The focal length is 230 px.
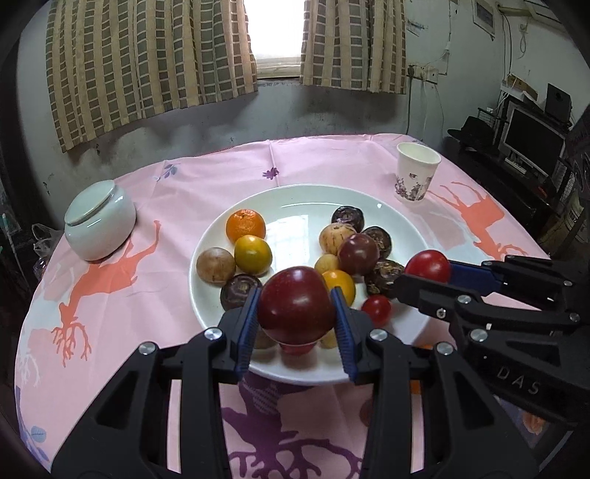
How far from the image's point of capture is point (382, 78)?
0.671m

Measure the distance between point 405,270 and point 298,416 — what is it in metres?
0.140

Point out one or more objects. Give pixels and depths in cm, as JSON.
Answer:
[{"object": "dark red fruit", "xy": [297, 304], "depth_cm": 9.4}, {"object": "white plate", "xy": [369, 201], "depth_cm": 28.9}]

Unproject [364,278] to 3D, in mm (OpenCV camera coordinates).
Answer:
(68, 44, 213)

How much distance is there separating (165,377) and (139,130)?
99.9 centimetres

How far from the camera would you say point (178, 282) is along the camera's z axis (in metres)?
0.230

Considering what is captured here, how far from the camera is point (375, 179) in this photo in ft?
1.213

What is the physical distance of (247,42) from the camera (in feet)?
1.915

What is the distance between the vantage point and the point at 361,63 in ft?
1.994

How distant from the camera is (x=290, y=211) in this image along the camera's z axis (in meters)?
0.300

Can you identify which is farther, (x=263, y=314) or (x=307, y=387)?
(x=307, y=387)

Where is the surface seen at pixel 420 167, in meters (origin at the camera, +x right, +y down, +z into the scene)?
(0.176, -0.092, 0.272)

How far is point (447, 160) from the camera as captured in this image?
0.430 metres

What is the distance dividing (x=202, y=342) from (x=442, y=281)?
0.134 meters

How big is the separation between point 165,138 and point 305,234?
833 mm

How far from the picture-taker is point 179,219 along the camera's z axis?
30.2cm

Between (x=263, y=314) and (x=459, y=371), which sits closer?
(x=459, y=371)

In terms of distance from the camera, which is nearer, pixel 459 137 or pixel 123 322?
pixel 123 322
